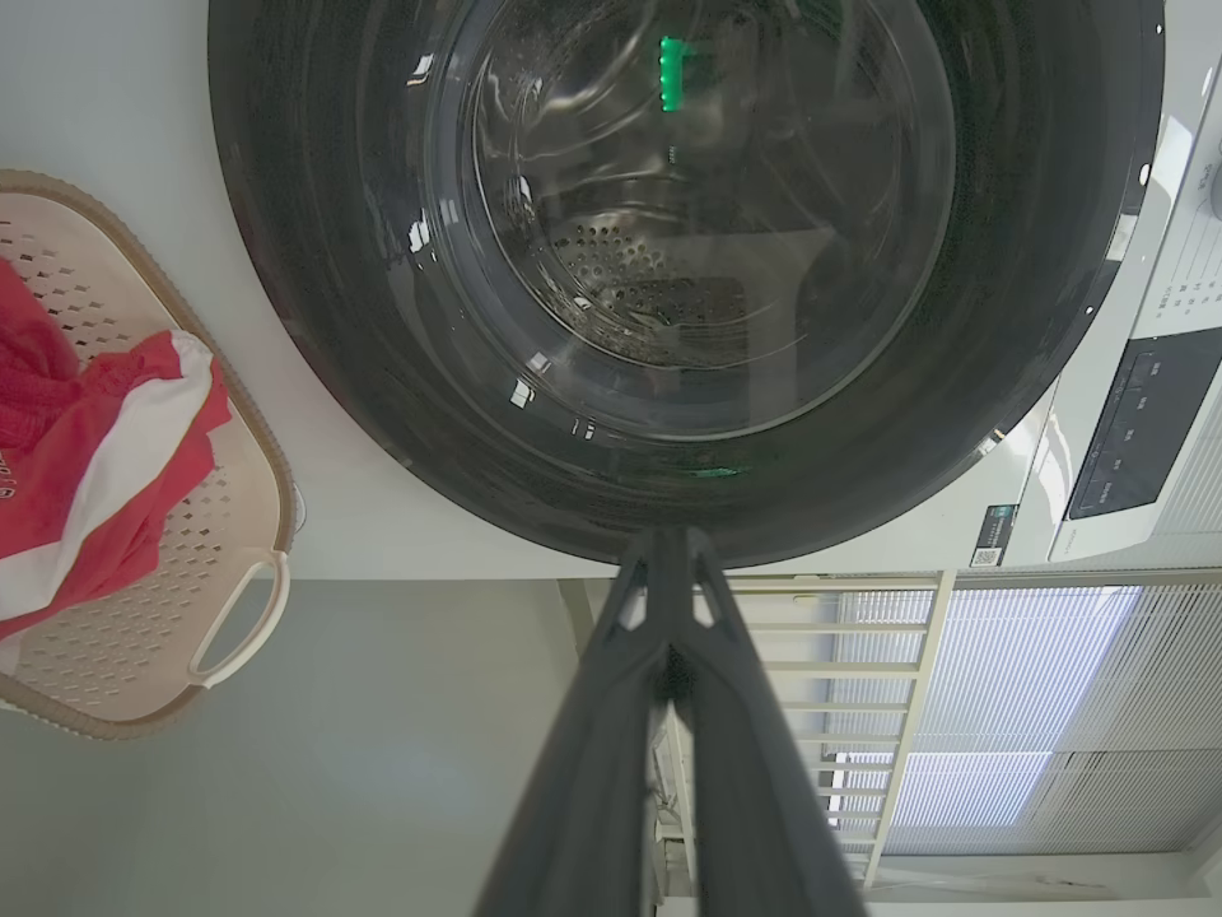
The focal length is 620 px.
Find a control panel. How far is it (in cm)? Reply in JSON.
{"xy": [1138, 420], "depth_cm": 46.4}
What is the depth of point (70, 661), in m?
0.392
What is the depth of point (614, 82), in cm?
36.9
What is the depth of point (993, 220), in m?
0.340
